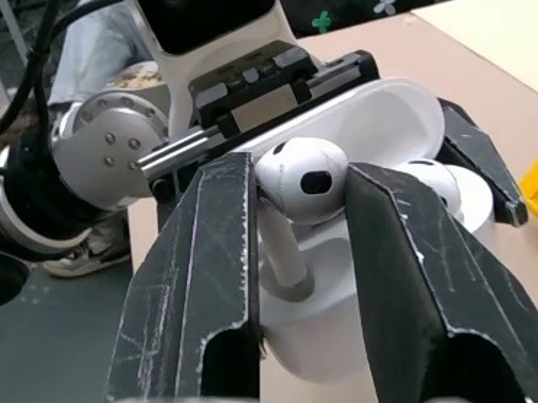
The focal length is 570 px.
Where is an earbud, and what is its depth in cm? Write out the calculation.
Position in the image: (302, 174)
Endpoints: (301, 138), (301, 223)
Apparent size = 223 - 138 = 85 px
Actual size ≈ 1.5 cm
Distance from the camera = focal length * actual size / apparent size = 570 * 1.5 / 85 = 10.1 cm
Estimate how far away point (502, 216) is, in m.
0.120
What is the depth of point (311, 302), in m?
0.112
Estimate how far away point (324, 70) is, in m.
0.165
